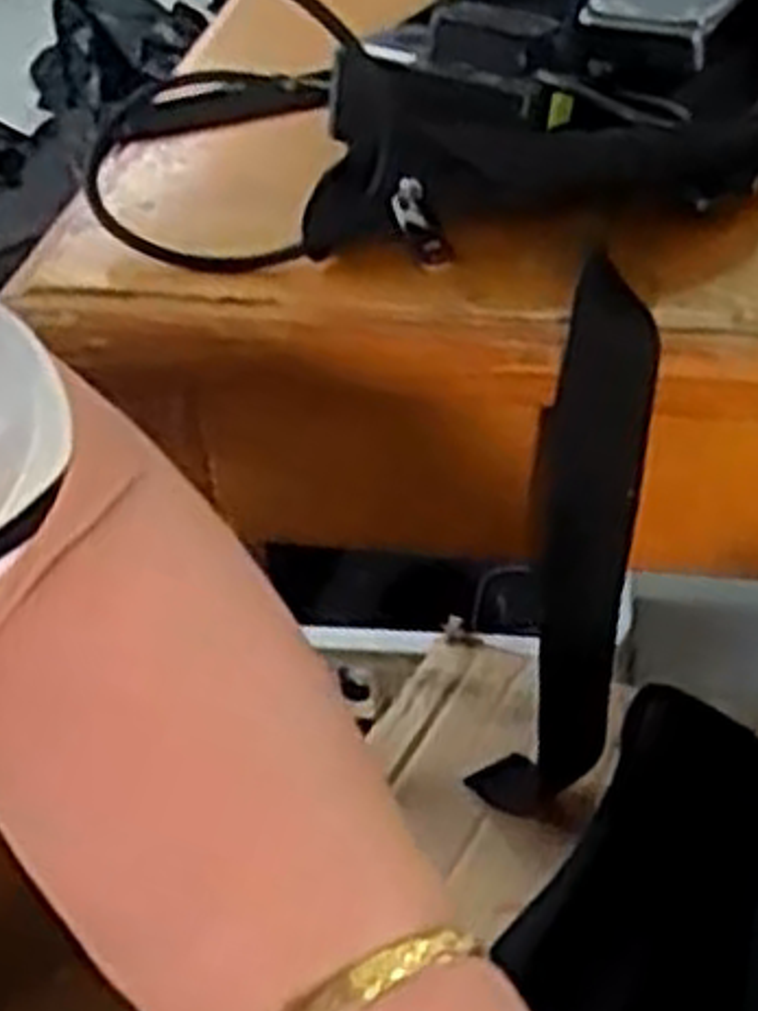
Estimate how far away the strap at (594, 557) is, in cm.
55.9
